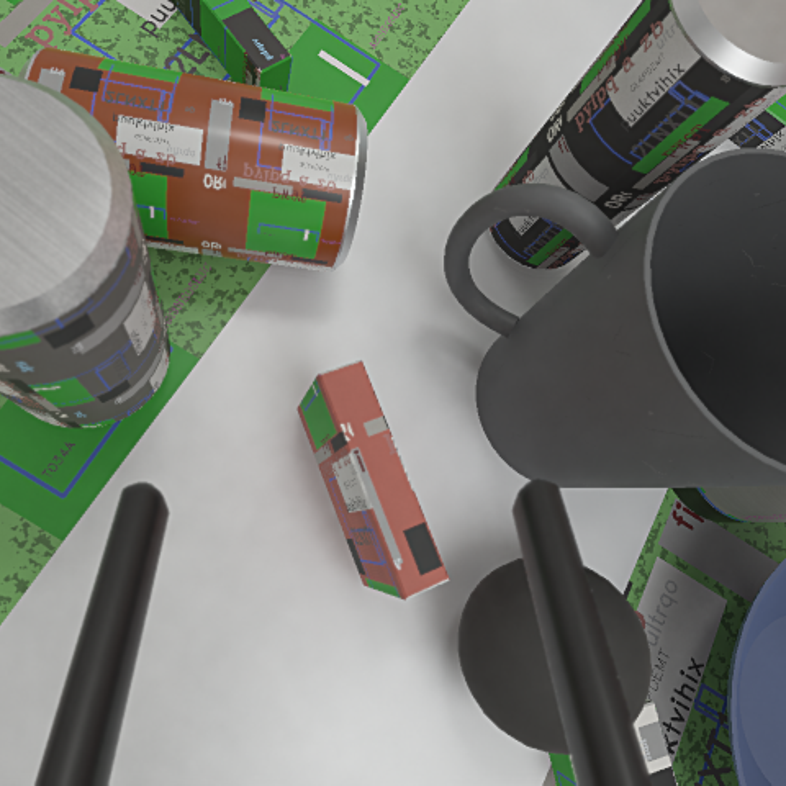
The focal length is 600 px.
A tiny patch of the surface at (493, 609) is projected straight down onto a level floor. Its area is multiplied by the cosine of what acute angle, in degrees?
70

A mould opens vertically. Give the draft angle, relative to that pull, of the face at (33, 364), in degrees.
0

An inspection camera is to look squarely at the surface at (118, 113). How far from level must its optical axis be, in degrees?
81

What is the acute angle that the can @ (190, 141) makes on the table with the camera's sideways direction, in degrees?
2

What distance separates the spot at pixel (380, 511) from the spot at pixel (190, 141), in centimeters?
14

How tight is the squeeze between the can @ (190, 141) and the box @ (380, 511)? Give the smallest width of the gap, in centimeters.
5

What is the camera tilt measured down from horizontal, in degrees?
69

